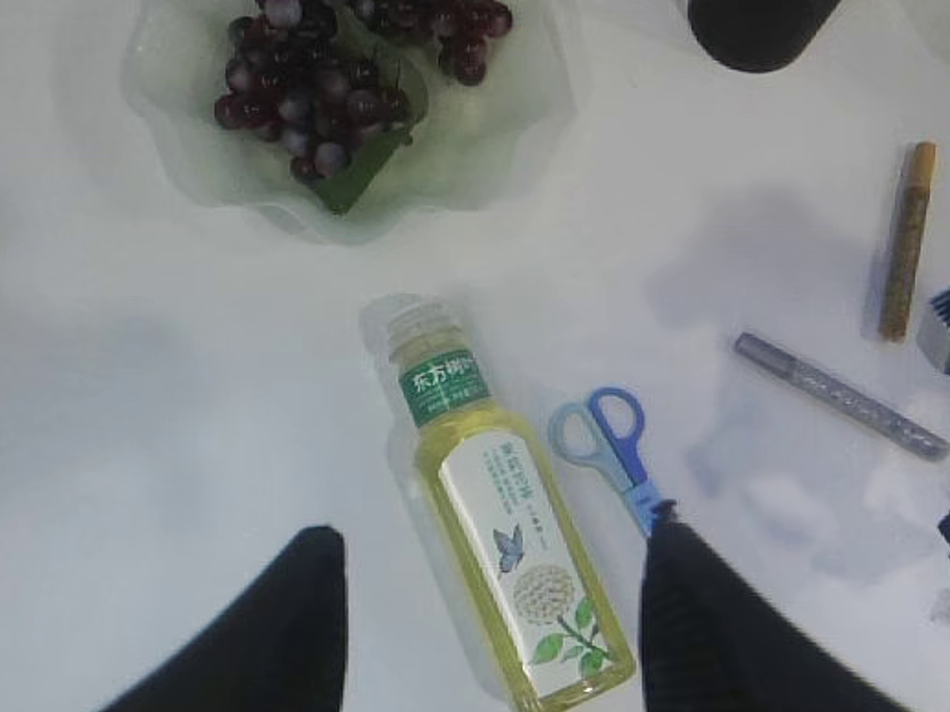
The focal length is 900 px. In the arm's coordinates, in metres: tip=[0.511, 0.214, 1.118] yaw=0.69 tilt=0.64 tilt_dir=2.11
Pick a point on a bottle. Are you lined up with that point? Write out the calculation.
Bottle: at (481, 463)
Where the gripper would land, going straight down: (408, 596)
Gap right in the image ≈ 0.030 m
Gap up in the image ≈ 0.060 m
Image right, in the arm's axes = (cos(yaw), sin(yaw)) = (cos(0.69), sin(0.69)) = (0.771, 0.637)
Image up, in the arm's axes = (-sin(yaw), cos(yaw)) = (-0.637, 0.771)
Move = gap right * image right + gap up * image up = 0.030 * (0.771, 0.637) + 0.060 * (-0.637, 0.771) = (-0.015, 0.065) m
New position = tip + move = (0.511, 0.214) + (-0.015, 0.065) = (0.496, 0.279) m
Length of the move = sqrt((-0.015)^2 + 0.065^2) = 0.067 m
Lined up (within 0.02 m)? 0.067 >= 0.02, so no
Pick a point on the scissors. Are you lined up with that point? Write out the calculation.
Scissors: at (615, 454)
Where the gripper would land, going straight down: (408, 596)
Gap right in the image ≈ 0.109 m
Gap up in the image ≈ 0.075 m
Image right, in the arm's axes = (cos(yaw), sin(yaw)) = (cos(0.69), sin(0.69)) = (0.771, 0.637)
Image up, in the arm's axes = (-sin(yaw), cos(yaw)) = (-0.637, 0.771)
Move = gap right * image right + gap up * image up = 0.109 * (0.771, 0.637) + 0.075 * (-0.637, 0.771) = (0.036, 0.127) m
New position = tip + move = (0.511, 0.214) + (0.036, 0.127) = (0.547, 0.341) m
Length of the move = sqrt(0.036^2 + 0.127^2) = 0.132 m
Lined up (within 0.02 m)? 0.132 >= 0.02, so no
